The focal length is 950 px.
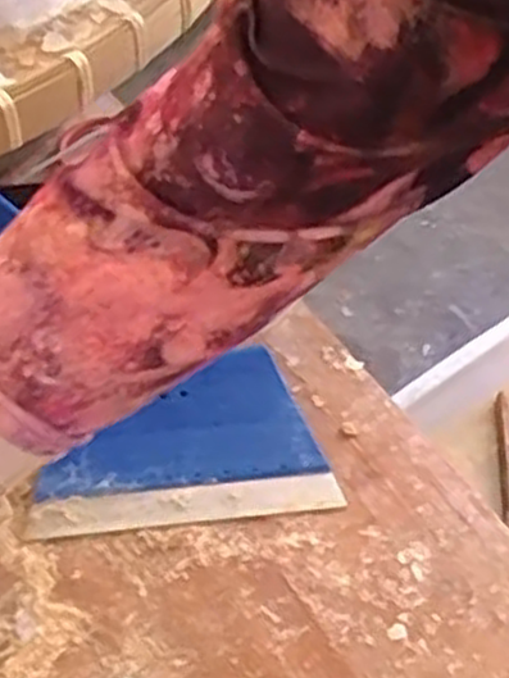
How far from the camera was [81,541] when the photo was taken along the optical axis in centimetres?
59.1

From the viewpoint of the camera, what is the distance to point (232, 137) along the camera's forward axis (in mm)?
295

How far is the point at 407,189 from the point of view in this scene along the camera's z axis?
0.32 metres

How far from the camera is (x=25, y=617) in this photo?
558 millimetres

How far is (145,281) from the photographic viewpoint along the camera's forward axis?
13.63 inches

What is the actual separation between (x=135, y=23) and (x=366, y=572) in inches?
13.88

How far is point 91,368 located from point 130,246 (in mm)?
53

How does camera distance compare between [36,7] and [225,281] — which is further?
[36,7]

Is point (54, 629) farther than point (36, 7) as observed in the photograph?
No

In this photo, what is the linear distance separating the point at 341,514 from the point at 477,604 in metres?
0.10

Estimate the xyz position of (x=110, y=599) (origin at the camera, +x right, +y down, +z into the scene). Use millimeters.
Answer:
(-86, 155, 568)

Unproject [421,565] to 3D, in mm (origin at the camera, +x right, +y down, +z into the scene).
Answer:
(101, 138, 587)

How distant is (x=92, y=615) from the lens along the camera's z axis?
0.56 metres

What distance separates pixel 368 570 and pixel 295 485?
0.07 meters

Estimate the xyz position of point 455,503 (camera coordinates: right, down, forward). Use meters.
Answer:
(0.128, 0.105, 0.618)

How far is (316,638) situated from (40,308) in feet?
0.97

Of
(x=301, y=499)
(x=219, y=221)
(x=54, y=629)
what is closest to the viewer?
(x=219, y=221)

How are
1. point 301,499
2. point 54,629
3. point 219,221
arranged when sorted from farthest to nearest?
1. point 301,499
2. point 54,629
3. point 219,221

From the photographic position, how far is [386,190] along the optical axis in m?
0.31

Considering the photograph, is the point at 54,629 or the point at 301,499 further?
the point at 301,499

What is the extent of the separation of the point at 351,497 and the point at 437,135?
1.214 ft

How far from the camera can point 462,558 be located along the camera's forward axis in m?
0.59

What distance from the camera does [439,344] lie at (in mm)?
1430
